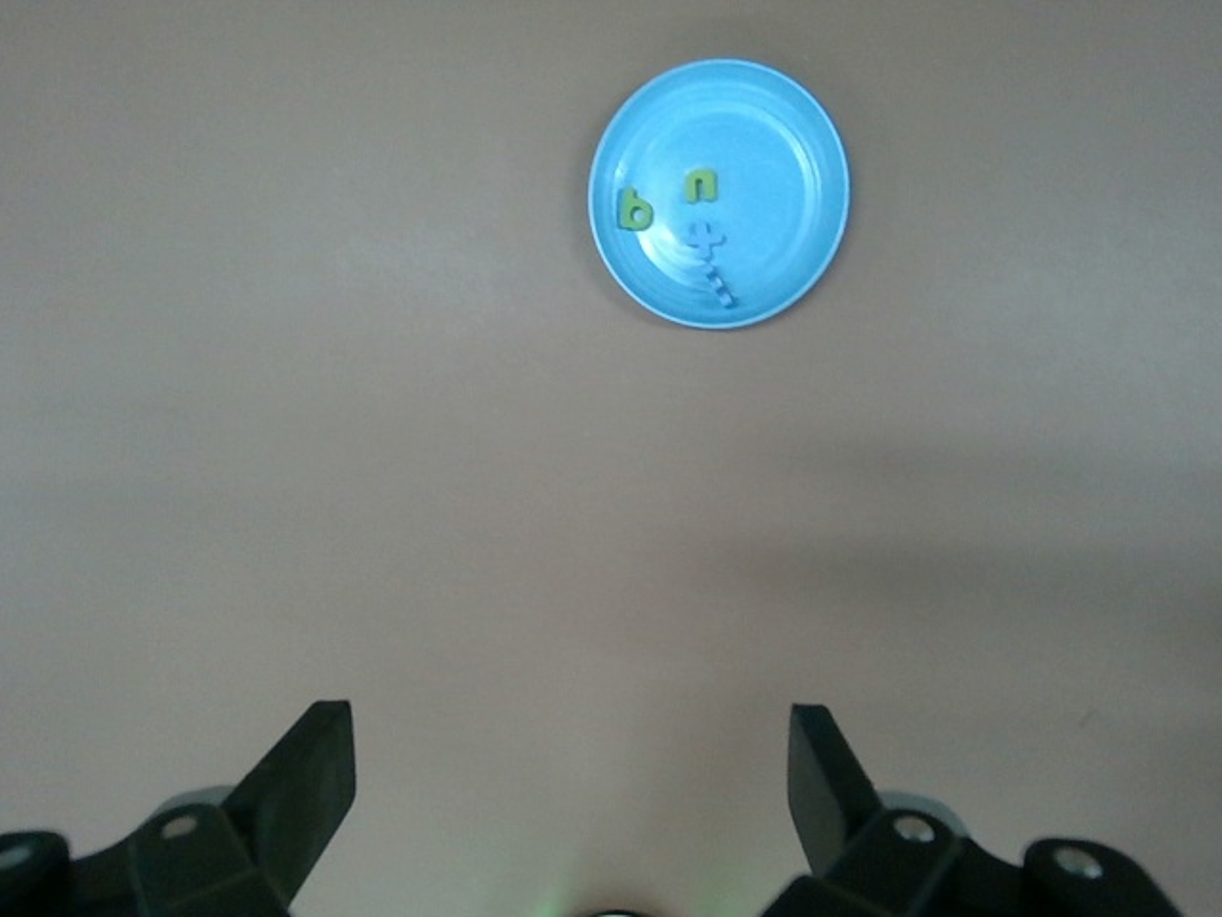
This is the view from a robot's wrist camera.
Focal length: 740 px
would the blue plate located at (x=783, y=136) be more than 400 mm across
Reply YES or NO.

NO

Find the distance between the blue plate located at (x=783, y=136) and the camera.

I'd estimate 57.2 cm.

